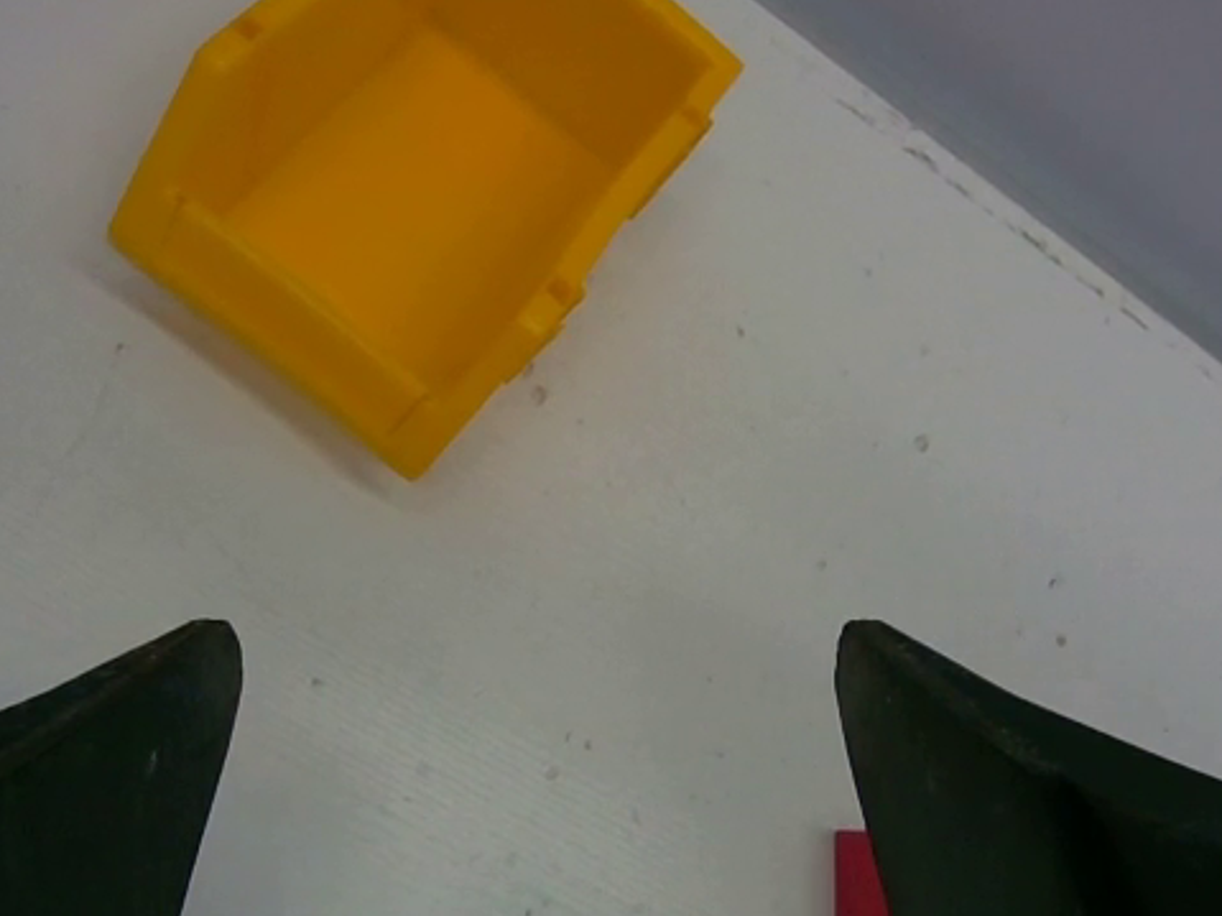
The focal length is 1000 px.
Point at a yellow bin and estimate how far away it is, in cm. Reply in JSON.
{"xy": [427, 162], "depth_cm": 37.6}
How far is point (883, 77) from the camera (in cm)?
49.2
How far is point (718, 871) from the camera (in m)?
0.352
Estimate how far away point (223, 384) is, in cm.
32.6
